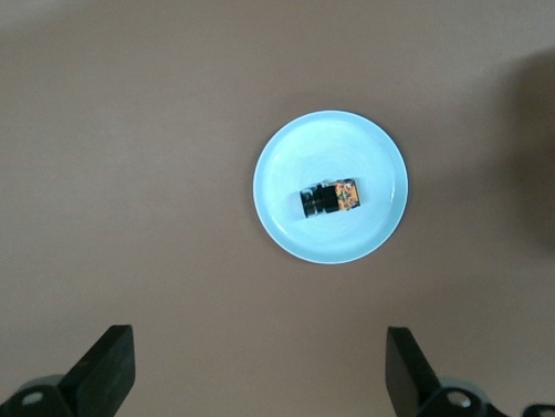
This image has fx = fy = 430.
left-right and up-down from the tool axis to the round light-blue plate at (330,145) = 6 centimeters to the right, 8 centimeters up
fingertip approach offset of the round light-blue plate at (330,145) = 37 centimeters
